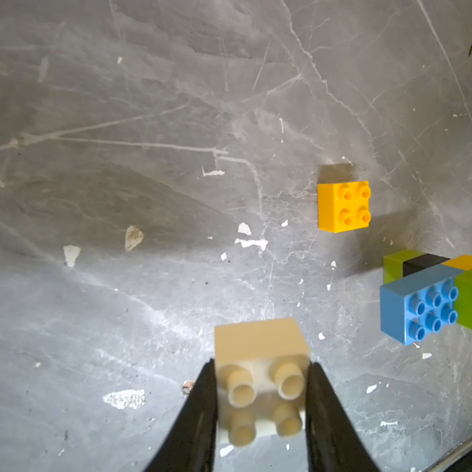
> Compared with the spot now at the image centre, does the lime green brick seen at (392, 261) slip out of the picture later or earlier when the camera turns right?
later
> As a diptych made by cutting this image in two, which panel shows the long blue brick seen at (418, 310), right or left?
right
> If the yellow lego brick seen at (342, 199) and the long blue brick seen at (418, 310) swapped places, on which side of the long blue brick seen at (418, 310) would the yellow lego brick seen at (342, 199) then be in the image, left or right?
right
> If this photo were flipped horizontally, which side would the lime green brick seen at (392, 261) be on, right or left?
left
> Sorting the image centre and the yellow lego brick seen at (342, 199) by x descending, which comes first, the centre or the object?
the object
